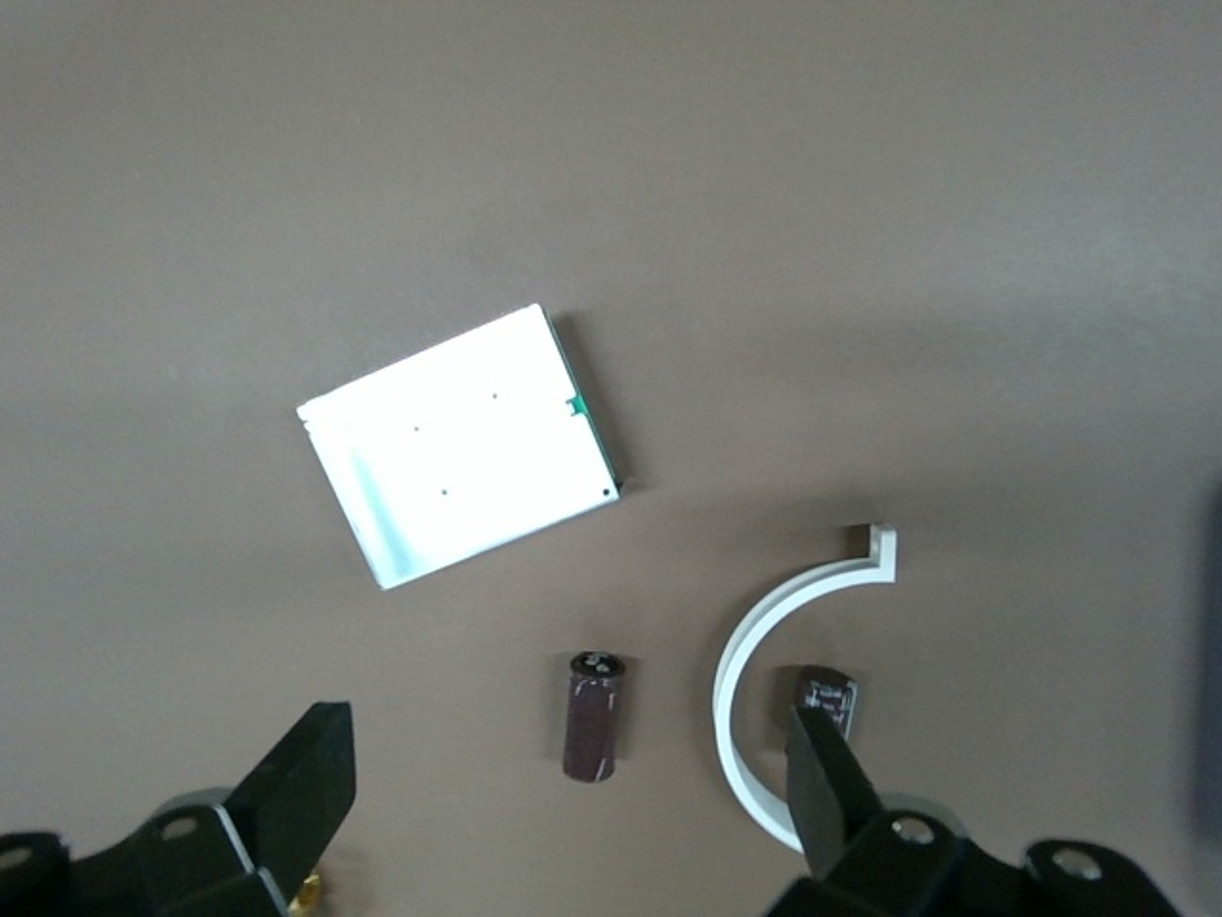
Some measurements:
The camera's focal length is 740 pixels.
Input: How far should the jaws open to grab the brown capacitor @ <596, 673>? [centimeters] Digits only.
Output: 2.6
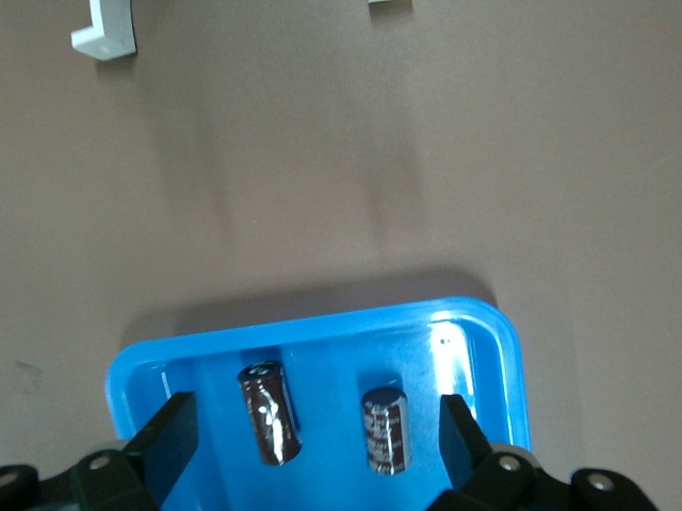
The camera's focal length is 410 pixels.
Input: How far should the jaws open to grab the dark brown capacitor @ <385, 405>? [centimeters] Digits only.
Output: 2.7
